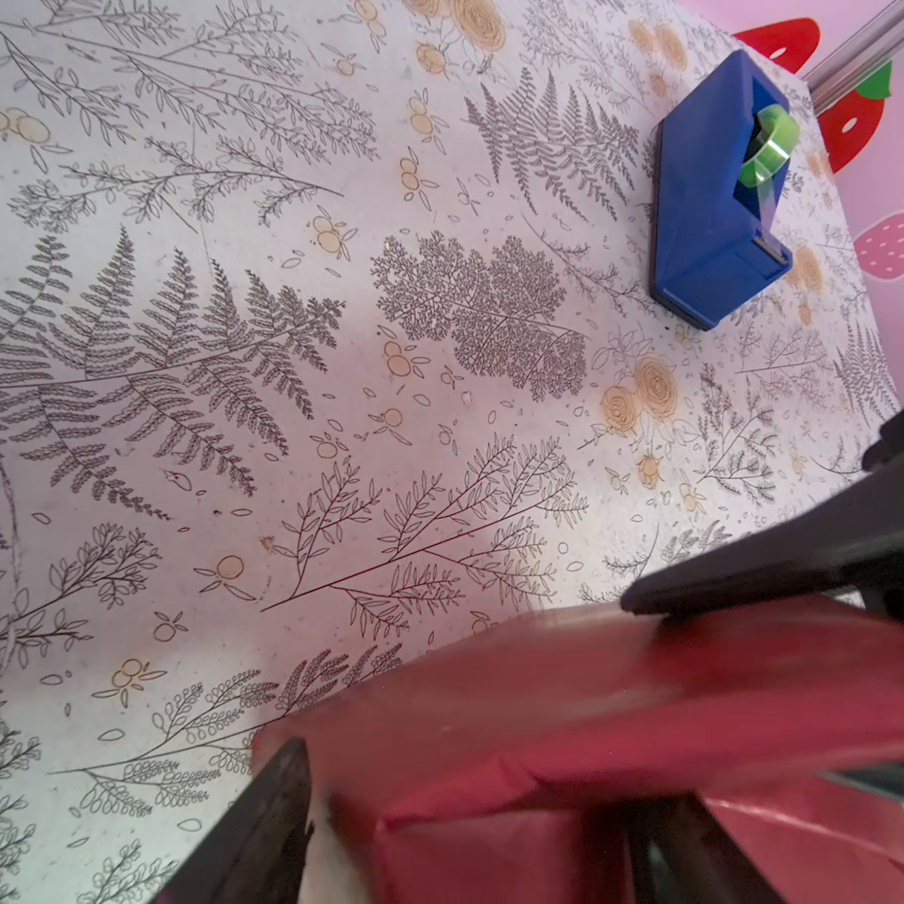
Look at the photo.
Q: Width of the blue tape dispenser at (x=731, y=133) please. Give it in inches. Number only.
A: 3.1
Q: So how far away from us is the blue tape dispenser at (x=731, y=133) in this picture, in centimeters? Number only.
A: 32.0
